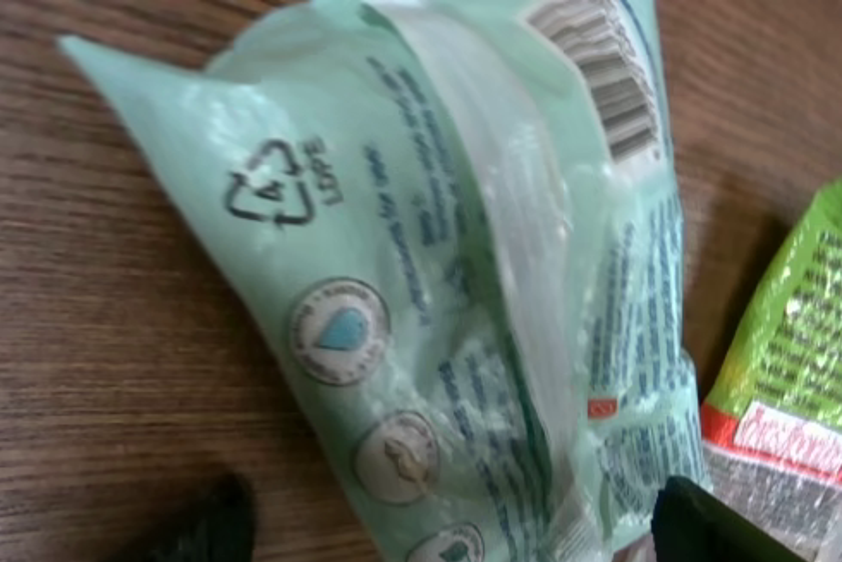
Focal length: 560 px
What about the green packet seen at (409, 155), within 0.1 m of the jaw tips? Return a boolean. True
